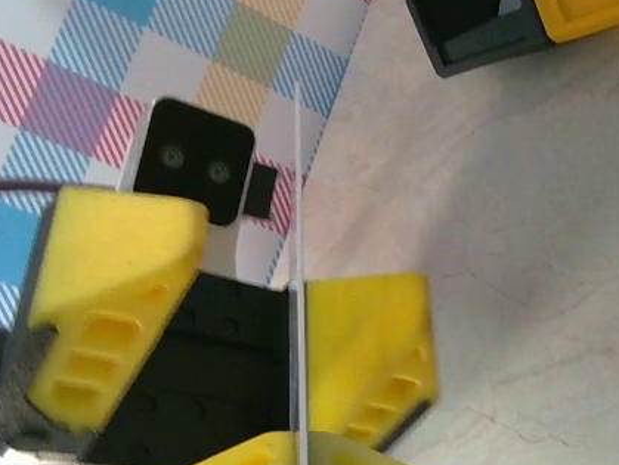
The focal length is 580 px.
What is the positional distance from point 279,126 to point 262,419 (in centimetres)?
62.9

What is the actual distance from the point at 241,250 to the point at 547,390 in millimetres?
517

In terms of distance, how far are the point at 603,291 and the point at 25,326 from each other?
26.9cm

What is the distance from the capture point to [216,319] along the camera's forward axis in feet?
0.634

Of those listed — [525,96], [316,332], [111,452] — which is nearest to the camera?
[111,452]

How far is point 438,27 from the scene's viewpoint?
1.472 ft

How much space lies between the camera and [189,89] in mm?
733

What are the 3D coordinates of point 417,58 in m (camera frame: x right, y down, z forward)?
(0.107, -0.173, 0.582)

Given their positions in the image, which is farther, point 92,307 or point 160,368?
point 160,368

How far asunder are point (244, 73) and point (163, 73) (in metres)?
0.106

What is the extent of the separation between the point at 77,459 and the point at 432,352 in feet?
0.314

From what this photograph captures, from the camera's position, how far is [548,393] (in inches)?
11.68

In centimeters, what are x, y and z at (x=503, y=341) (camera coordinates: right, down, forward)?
(11.2, 6.4, 33.9)

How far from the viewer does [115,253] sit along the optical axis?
0.115 m

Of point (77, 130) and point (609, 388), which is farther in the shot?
point (77, 130)

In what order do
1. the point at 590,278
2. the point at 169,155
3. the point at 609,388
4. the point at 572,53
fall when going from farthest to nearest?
1. the point at 572,53
2. the point at 590,278
3. the point at 609,388
4. the point at 169,155

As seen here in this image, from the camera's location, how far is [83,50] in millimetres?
683

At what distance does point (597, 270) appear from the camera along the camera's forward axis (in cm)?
29.9

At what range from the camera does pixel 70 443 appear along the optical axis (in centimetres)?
14.0

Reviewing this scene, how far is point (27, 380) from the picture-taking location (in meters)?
0.121

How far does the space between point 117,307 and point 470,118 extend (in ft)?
1.293

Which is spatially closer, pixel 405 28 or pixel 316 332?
pixel 316 332

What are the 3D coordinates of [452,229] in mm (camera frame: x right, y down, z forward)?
(103, -2, 423)
